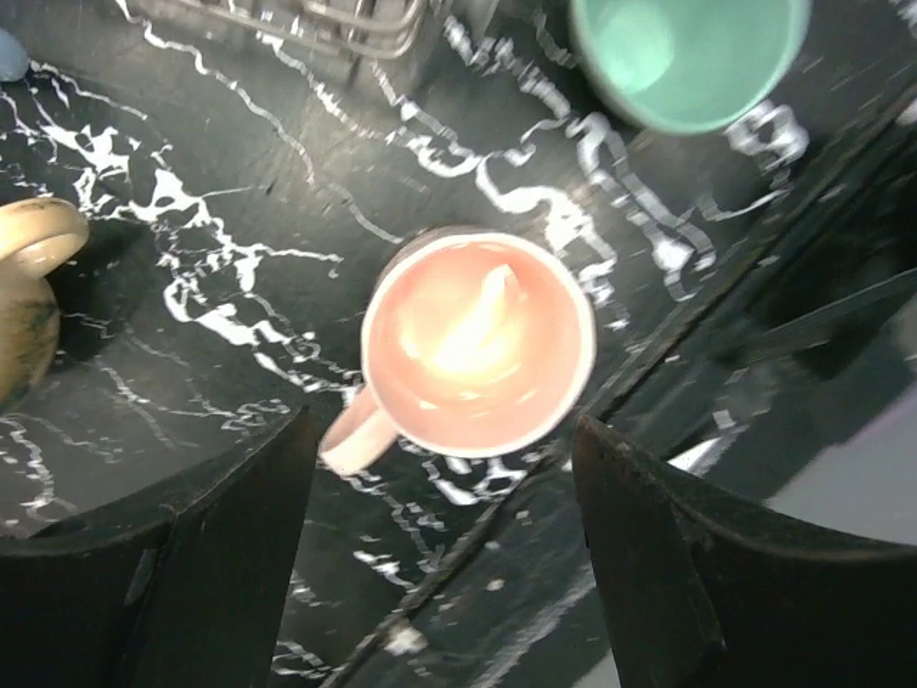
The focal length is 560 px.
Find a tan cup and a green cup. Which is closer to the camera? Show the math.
Tan cup: at (479, 333), depth ≈ 29.5 cm
Green cup: at (677, 65), depth ≈ 26.3 cm
Depths: 26.3 < 29.5
Answer: green cup
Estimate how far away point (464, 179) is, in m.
0.280
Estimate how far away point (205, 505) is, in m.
0.083
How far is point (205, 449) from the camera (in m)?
0.307
